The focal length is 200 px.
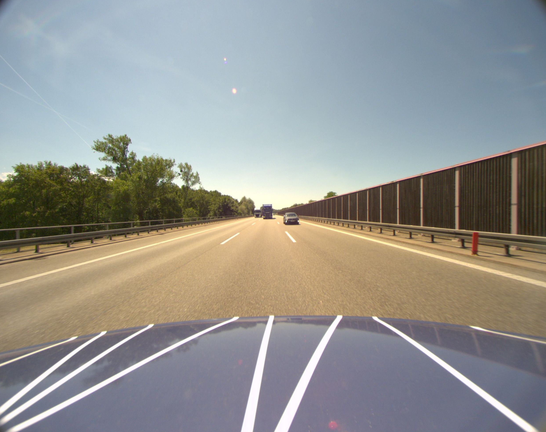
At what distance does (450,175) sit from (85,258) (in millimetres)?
16131

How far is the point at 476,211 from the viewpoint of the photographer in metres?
7.92

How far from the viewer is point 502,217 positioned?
7.05m

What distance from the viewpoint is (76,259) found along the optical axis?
26.8 ft

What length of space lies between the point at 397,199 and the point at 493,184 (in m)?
5.57

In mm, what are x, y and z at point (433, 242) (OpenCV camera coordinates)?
(6823, 1140, 8561)

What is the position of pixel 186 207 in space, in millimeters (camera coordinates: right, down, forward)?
(-33786, -3261, 78255)

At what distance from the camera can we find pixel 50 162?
57680mm

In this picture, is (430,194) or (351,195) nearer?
(430,194)

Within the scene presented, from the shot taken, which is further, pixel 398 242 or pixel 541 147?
pixel 398 242

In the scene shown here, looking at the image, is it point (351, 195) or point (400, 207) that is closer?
point (400, 207)

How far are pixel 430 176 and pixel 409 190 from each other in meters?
1.62

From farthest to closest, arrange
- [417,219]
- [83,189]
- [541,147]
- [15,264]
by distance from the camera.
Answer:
[83,189] → [417,219] → [15,264] → [541,147]

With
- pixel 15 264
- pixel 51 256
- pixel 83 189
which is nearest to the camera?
pixel 15 264

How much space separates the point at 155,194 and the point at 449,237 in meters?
72.4

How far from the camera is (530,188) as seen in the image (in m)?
6.27

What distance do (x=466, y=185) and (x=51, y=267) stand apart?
628 inches

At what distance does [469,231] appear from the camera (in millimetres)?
8252

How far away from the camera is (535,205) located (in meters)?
6.15

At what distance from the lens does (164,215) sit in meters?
65.1

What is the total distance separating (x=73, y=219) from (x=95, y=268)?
239 feet

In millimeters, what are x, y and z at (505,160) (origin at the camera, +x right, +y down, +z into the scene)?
(7980, -1889, 6928)

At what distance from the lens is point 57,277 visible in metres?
5.77
